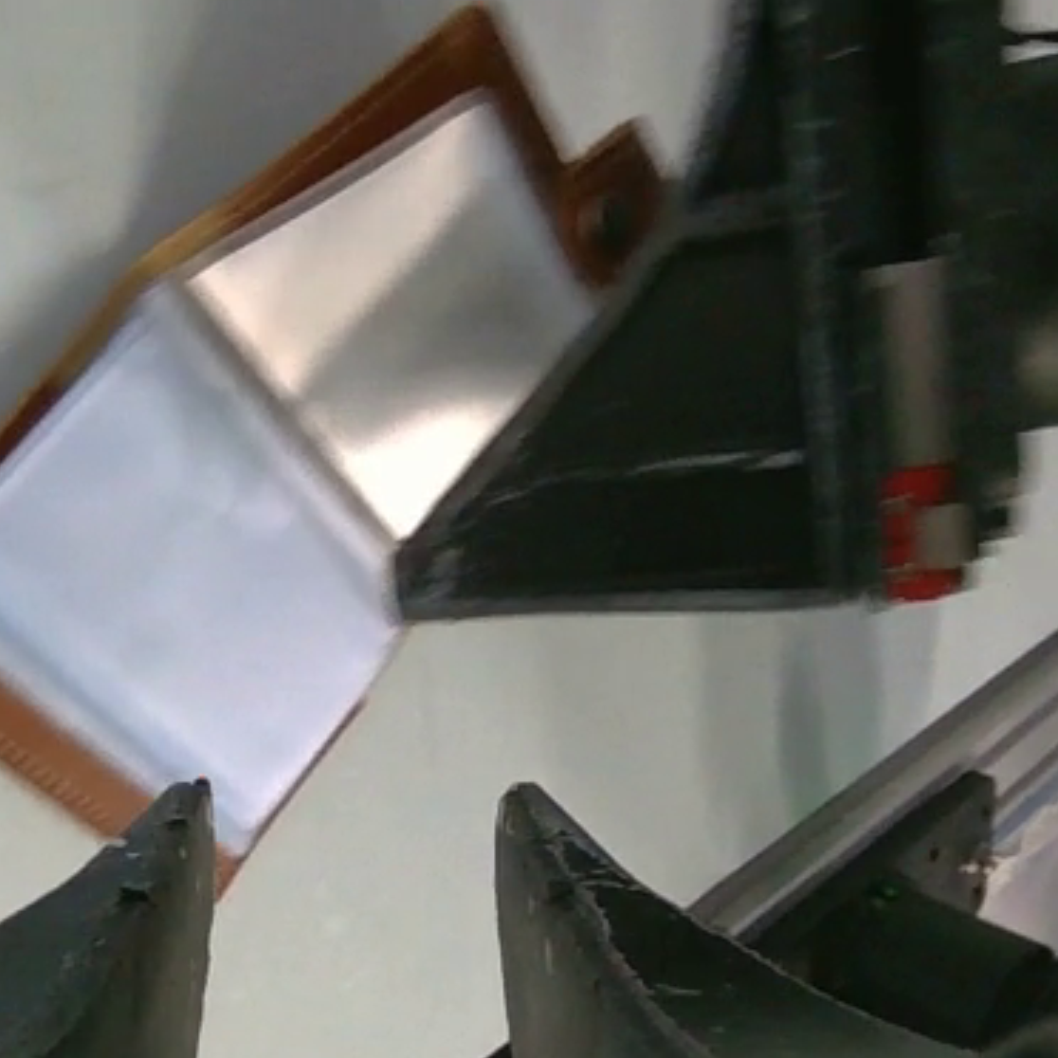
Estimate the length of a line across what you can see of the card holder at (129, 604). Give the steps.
Physical span: about 17.3 cm
Edges: (17, 772), (530, 93)
Apparent span = sqrt((530 - 17)^2 + (772 - 93)^2) = 851 px
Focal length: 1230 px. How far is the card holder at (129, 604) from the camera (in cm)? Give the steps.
Distance = focal length * physical span / apparent span = 1230 * 17.3 / 851 = 25.0 cm
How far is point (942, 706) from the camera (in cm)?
47.3
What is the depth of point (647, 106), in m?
0.291
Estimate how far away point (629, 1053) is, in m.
0.073
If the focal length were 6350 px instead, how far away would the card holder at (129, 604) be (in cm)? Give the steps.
Distance = focal length * physical span / apparent span = 6350 * 17.3 / 851 = 129.1 cm
